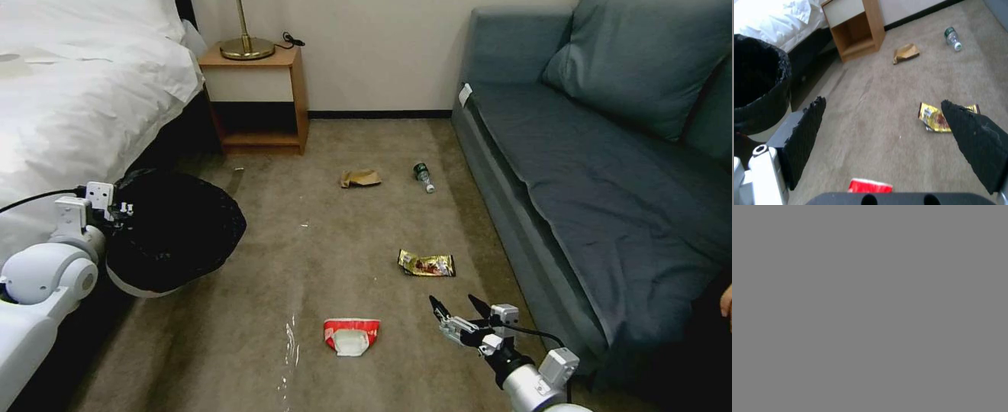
From the lens, the packet seen at (870, 185) is about 17.8 inches away.
Of the two, pixel (794, 39) and pixel (926, 75), the farther is pixel (794, 39).
In the comparison between pixel (998, 91) and pixel (813, 157), the closer to the camera is pixel (998, 91).
